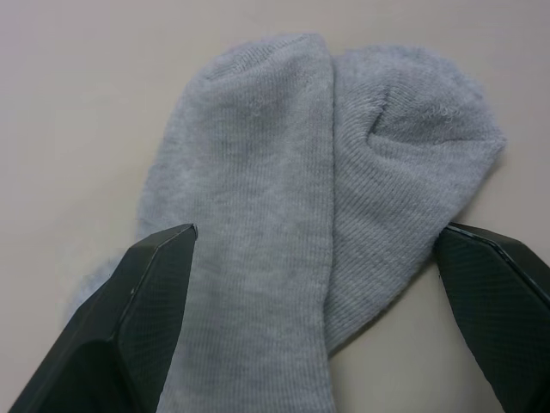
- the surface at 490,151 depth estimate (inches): 3.6
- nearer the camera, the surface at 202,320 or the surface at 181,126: surface at 202,320
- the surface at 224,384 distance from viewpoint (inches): 3.6
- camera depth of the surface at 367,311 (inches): 3.5
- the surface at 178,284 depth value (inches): 3.2
